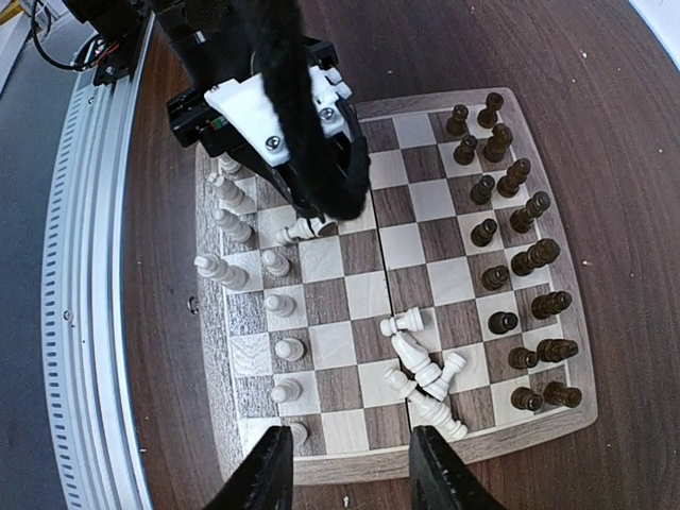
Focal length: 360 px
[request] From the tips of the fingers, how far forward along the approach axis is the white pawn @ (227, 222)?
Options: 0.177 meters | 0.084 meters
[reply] 0.177 meters
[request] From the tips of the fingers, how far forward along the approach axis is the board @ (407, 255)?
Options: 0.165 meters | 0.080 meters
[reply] 0.165 meters
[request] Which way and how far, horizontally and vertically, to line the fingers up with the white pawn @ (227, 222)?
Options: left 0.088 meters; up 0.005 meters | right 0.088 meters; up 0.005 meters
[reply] left 0.088 meters; up 0.005 meters
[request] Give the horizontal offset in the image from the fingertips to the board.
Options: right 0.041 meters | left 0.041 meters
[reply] right 0.041 meters
